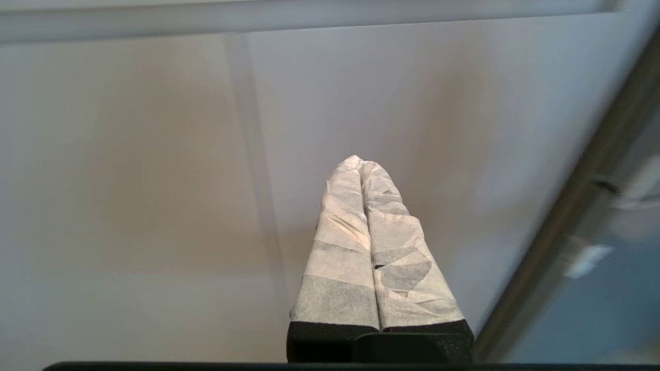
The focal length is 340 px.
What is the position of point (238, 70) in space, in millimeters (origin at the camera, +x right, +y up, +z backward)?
(-67, 86, -251)

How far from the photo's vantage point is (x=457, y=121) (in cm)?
36.0

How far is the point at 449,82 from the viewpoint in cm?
32.9

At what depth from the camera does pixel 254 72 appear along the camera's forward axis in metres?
0.25

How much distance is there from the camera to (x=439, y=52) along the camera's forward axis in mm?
311

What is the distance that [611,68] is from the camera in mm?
320

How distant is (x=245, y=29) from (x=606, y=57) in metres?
0.33

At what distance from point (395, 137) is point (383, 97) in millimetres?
62

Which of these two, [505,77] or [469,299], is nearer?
[505,77]

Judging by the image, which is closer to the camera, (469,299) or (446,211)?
(446,211)

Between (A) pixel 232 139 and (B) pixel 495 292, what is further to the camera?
(B) pixel 495 292

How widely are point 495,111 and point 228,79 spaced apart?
0.27m

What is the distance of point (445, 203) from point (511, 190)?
8.3cm

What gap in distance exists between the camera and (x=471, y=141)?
0.38 m

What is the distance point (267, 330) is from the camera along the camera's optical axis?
21.52 inches

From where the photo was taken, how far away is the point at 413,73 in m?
0.31

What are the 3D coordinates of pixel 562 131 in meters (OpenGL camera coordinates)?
(0.253, 0.060, -0.365)
